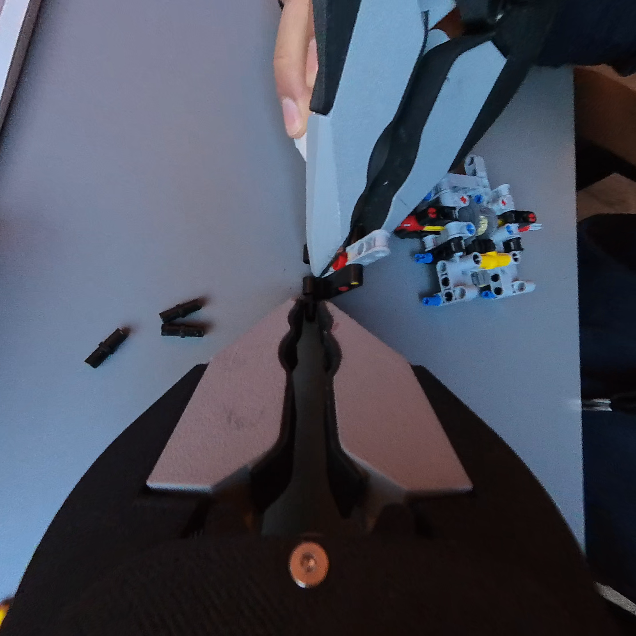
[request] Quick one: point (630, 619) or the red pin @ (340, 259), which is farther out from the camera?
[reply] point (630, 619)
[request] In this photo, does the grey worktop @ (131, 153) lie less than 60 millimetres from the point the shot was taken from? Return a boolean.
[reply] False
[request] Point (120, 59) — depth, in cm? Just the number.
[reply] 14.7
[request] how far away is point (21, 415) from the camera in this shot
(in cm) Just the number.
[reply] 10.9
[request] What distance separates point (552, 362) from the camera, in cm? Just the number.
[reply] 22.2
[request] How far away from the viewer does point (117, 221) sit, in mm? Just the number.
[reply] 133
